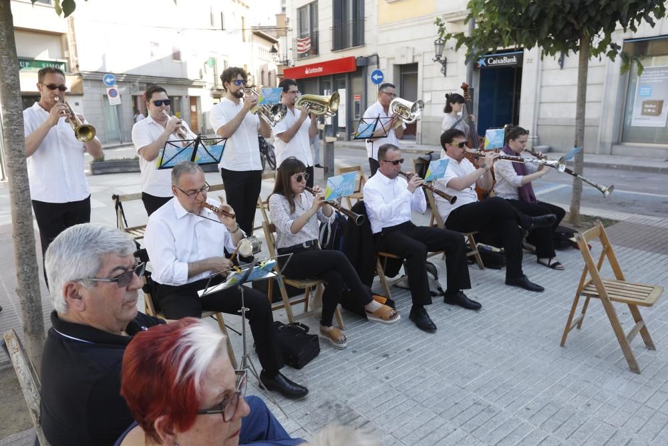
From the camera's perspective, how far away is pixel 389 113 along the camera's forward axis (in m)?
6.61

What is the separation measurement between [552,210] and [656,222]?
2.67 m

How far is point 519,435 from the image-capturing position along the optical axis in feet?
8.91

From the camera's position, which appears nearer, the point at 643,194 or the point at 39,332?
the point at 39,332

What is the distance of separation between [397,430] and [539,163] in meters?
3.72

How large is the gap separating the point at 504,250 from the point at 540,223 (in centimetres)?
48

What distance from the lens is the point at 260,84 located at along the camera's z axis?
4906 centimetres

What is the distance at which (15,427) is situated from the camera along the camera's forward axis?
287 centimetres

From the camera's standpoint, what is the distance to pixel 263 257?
5.46 m

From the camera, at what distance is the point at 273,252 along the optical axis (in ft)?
13.3

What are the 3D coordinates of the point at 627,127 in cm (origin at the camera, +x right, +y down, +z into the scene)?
(846, -275, 1462)

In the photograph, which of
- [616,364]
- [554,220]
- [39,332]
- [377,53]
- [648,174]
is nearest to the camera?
[39,332]

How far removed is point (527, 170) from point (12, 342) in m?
5.36

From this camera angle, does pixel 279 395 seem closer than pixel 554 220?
Yes

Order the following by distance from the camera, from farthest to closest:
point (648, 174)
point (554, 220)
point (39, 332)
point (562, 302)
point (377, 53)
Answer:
point (377, 53), point (648, 174), point (554, 220), point (562, 302), point (39, 332)

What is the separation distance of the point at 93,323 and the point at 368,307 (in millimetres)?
2639

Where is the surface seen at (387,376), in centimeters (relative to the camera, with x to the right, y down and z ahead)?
(35, 102, 335)

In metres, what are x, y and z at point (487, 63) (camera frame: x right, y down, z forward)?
(5.23, -5.40, 17.23)

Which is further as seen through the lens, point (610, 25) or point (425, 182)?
point (610, 25)

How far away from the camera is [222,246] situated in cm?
343

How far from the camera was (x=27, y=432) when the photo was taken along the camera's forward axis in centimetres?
281

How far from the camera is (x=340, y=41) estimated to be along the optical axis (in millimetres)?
23469

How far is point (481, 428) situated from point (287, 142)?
12.5 feet
